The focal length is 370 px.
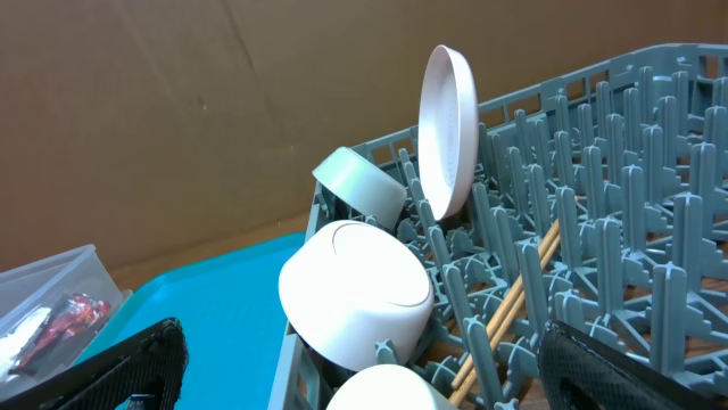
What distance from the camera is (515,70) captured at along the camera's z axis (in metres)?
0.544

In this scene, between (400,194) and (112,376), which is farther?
(400,194)

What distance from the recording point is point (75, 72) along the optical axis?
0.562 metres

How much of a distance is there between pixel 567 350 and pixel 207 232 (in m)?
0.694

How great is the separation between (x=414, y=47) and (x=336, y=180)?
26.4 centimetres

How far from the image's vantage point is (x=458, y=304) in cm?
26.2

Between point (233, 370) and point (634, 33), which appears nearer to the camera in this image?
point (233, 370)

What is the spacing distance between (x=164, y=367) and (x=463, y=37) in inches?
21.81

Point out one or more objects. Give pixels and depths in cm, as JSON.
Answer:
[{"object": "grey metal bowl", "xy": [358, 186], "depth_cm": 39.3}, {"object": "grey dish rack", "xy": [637, 181], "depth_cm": 28.9}, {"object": "white plate", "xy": [447, 130], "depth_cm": 43.9}, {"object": "white cup", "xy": [387, 391], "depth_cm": 16.1}, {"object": "white bowl", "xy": [355, 297], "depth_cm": 23.2}]

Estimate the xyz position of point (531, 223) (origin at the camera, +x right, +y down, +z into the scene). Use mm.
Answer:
(182, 22, 391)

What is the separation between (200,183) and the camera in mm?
644

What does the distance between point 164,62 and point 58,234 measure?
1.390 feet

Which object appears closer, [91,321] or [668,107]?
[668,107]

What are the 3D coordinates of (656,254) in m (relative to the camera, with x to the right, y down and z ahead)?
(0.244, 0.042, 0.300)

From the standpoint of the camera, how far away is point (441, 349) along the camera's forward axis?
304 millimetres

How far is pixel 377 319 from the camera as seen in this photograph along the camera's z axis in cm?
23.1

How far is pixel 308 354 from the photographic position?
0.236 metres

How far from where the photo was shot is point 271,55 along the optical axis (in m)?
0.544
